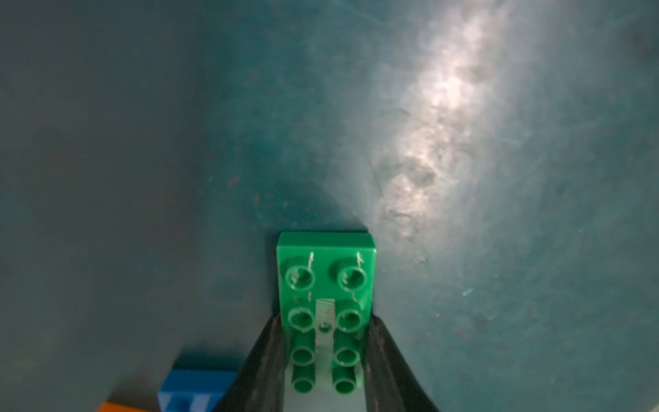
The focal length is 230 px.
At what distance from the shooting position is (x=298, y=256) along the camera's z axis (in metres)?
0.07

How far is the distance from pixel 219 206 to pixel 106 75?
0.140 ft

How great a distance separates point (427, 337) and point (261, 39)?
12.1cm

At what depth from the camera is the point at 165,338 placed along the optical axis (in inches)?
3.68

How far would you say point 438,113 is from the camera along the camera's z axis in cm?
6.7

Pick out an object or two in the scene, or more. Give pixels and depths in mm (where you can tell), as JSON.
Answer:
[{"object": "orange rectangular brick", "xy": [120, 410]}, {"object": "dark green rectangular plastic brick", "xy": [326, 268], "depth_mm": 74}, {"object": "dark blue rectangular brick", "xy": [195, 390], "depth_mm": 95}]

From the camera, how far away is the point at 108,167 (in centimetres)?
6.9

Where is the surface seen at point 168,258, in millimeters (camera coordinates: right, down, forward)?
(-56, 19, 81)

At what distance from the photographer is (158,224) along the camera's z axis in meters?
0.08

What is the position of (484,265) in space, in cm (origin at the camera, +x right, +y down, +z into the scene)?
(6.0, 2.3, 8.8)

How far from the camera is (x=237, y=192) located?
7.3 cm

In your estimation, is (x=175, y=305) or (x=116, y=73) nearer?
(x=116, y=73)

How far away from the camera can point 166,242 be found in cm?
7.8

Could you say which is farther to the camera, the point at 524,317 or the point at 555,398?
the point at 555,398

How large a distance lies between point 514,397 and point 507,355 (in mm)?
33

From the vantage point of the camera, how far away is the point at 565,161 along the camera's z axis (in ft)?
0.24

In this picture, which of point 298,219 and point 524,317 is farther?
point 524,317

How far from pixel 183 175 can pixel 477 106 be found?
90 mm
